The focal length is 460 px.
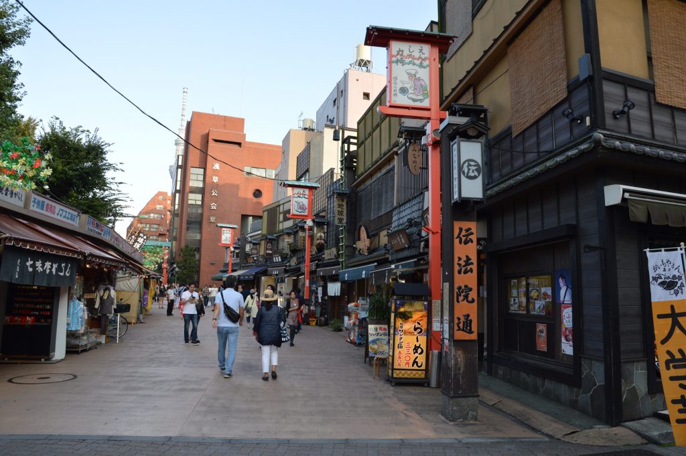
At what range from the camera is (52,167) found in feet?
70.4

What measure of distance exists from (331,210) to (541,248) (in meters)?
18.5

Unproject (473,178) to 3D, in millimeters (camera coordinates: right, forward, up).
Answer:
(2054, 7285, 777)

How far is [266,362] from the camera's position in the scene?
369 inches

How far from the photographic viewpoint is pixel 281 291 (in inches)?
1425

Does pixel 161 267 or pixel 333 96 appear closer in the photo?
pixel 333 96

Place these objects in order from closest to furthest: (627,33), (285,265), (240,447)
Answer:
1. (240,447)
2. (627,33)
3. (285,265)

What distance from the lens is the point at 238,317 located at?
9844 mm

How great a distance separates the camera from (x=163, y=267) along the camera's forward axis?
58.2 m

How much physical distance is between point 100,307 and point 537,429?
1245cm

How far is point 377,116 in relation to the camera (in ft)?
68.9

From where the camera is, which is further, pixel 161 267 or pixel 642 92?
pixel 161 267

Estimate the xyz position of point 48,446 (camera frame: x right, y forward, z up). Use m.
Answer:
(-3.26, 5.14, -2.42)

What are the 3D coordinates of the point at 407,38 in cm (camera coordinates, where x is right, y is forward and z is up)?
(155, 1112, 454)

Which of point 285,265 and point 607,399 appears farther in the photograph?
point 285,265

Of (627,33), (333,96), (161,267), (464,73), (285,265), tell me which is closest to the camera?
(627,33)

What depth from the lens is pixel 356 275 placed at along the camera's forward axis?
18312 mm

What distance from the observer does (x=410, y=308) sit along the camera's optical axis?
31.5 feet

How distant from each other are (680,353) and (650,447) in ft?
5.76

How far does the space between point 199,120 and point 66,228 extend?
232 ft

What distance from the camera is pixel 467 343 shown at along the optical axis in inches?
276

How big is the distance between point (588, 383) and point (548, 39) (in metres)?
6.06

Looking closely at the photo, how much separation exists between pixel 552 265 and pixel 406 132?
6467 mm
